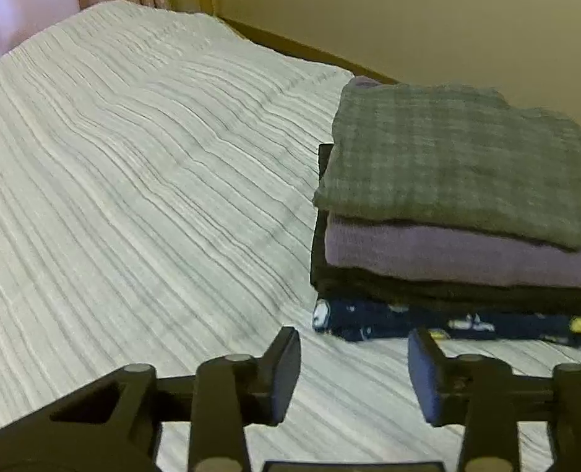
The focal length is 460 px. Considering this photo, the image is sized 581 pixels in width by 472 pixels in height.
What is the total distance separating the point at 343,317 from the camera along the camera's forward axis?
50.4 cm

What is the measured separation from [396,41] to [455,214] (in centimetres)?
151.8

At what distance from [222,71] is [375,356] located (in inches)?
25.13

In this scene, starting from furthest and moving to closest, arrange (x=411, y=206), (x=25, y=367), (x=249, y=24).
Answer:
(x=249, y=24) → (x=25, y=367) → (x=411, y=206)

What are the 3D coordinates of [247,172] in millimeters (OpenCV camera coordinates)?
(-63, -92, 672)

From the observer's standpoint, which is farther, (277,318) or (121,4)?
(121,4)

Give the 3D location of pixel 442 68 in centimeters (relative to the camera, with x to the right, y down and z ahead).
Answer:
(56.2, -63.5, 159.8)

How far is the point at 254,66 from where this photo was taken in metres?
0.871

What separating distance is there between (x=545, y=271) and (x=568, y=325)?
0.101 m

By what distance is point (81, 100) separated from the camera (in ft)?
2.814

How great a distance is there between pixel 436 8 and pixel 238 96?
105.4 centimetres

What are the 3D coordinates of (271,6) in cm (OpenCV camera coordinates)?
(-11.9, -109.5, 202.6)

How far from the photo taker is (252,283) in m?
0.560

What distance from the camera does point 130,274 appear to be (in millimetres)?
581

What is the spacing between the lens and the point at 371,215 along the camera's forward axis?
0.392m

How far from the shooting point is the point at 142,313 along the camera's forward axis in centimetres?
54.4

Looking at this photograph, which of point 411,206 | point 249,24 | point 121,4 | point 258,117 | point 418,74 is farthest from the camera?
point 249,24

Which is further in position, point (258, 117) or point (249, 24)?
point (249, 24)

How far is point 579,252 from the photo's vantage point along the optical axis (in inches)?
15.43

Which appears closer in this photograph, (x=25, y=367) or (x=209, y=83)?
(x=25, y=367)

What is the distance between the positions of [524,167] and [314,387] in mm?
311

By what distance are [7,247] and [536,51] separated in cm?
152.8

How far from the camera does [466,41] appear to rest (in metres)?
1.447
